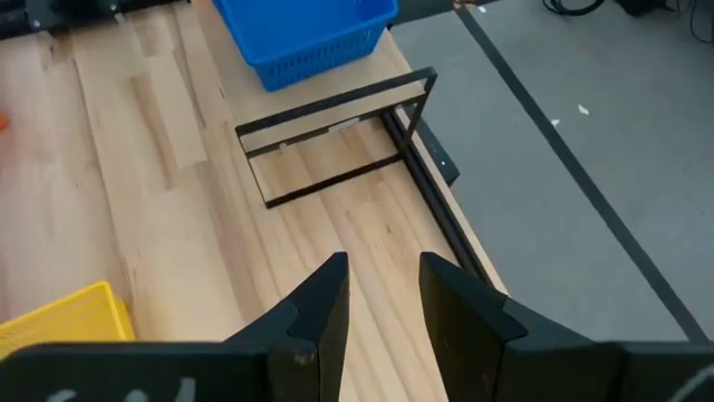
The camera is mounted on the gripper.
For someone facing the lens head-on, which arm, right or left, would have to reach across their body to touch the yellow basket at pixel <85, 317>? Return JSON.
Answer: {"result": "left"}
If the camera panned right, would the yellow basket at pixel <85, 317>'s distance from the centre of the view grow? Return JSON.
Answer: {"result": "yes"}
